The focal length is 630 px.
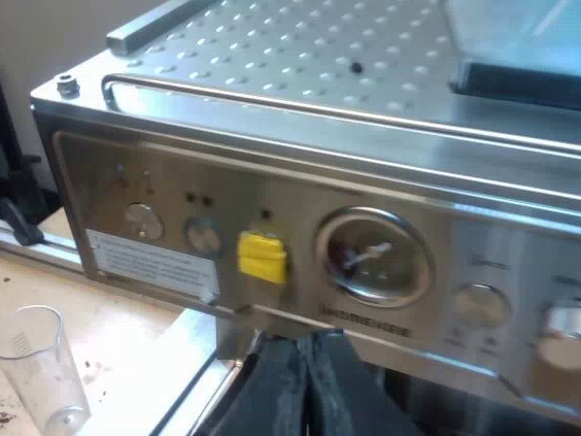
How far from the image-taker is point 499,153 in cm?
21.3

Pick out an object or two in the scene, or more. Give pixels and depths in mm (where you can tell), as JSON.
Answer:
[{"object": "empty measuring glass", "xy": [38, 372]}, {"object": "gauge", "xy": [374, 259], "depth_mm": 239}]

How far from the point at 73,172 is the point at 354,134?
0.425ft

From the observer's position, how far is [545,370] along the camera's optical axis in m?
0.229

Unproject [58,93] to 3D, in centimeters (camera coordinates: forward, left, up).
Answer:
(26.8, 9.7, 5.2)

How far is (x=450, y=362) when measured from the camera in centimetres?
24.8

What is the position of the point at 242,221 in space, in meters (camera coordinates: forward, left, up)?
(0.252, 0.019, -0.001)

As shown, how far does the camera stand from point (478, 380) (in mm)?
246

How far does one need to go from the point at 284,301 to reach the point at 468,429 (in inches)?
8.90

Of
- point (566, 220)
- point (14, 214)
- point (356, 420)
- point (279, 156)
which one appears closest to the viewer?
point (356, 420)

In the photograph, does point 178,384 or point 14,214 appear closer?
point 178,384

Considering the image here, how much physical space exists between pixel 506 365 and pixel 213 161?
135mm

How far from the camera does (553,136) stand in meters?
0.216

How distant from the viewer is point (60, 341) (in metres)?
0.453

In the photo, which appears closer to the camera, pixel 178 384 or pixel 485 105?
pixel 485 105

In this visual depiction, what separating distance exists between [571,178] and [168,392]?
1.212 ft

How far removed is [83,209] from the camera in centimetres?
29.1

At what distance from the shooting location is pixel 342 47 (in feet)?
0.960
